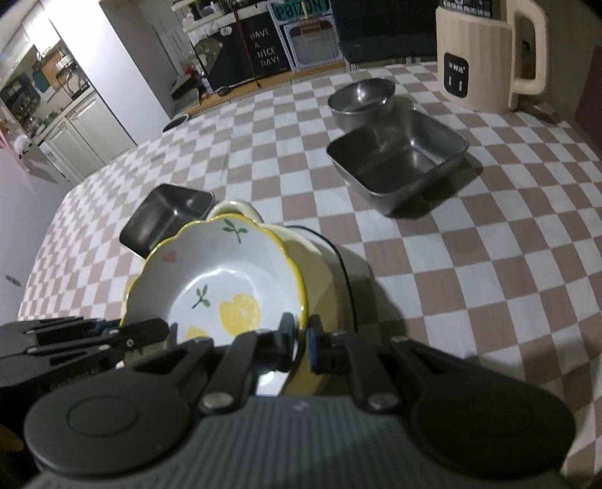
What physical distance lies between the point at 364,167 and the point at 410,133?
7.9 cm

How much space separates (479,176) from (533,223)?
84 mm

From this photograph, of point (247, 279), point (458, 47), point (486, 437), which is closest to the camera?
point (486, 437)

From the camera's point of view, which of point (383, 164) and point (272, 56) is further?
point (272, 56)

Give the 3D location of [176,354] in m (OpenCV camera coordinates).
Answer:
(-0.038, 0.030, 0.075)

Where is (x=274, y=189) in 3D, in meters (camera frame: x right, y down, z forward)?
(-0.033, -0.082, 0.338)

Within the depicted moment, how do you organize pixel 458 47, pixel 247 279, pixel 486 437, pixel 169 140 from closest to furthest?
1. pixel 486 437
2. pixel 247 279
3. pixel 458 47
4. pixel 169 140

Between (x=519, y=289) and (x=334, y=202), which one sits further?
(x=334, y=202)

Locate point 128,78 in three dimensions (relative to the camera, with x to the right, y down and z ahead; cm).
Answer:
(-130.9, -133.6, 147.6)

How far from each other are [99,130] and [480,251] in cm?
274.9

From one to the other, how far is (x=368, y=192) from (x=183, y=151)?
392 millimetres

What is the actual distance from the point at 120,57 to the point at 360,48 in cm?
168.6

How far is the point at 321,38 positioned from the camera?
147.3 cm

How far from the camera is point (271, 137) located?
0.405 meters

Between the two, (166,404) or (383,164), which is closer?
(166,404)

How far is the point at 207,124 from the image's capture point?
0.499 metres

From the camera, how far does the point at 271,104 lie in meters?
0.465

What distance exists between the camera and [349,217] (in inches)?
11.17

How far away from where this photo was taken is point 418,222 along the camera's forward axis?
0.845ft

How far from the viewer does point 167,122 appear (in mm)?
1908

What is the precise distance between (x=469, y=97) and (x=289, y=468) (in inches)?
18.22

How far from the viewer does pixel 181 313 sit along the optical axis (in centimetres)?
19.3

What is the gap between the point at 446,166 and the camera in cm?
23.6
